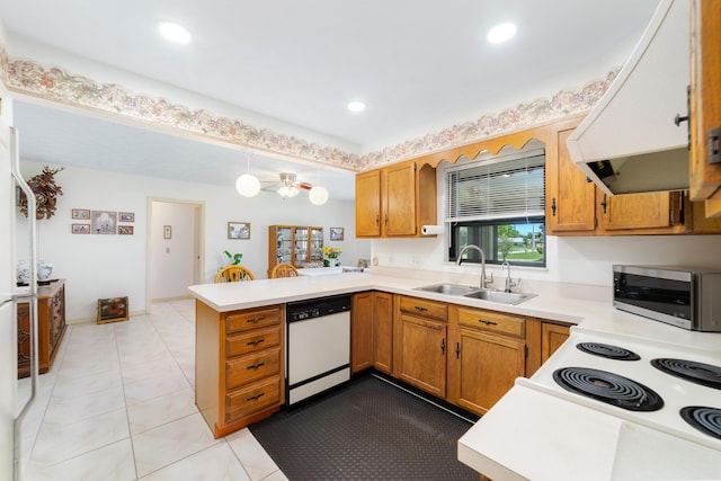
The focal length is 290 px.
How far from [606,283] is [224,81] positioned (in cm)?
315

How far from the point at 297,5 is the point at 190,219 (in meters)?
6.15

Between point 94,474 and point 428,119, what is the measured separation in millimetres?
3525

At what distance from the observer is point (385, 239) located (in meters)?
3.47

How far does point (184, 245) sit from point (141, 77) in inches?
199

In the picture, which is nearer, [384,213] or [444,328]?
[444,328]

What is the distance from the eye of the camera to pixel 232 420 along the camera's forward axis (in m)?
1.92

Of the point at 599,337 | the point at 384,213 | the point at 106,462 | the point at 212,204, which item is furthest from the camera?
the point at 212,204

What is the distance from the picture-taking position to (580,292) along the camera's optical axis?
6.98ft

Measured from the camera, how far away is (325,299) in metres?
2.39

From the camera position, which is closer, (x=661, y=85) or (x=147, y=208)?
(x=661, y=85)

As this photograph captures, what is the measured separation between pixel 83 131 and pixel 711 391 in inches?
190

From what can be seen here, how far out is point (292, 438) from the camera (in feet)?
6.23

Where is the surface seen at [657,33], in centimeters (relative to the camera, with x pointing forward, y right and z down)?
(62, 64, -44)

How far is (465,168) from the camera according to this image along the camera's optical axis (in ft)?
9.46

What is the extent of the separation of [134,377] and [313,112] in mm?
3004

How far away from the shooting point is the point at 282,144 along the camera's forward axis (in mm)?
2971

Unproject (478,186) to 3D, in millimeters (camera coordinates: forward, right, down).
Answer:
(2814, 1137, -522)

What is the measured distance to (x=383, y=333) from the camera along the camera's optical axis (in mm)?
2693

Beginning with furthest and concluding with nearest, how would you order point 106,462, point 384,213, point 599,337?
1. point 384,213
2. point 106,462
3. point 599,337

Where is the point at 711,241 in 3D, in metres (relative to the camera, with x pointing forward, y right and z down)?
(1.70, 2.05, 0.01)

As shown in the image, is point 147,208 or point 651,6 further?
point 147,208

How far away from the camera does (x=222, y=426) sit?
6.15 ft
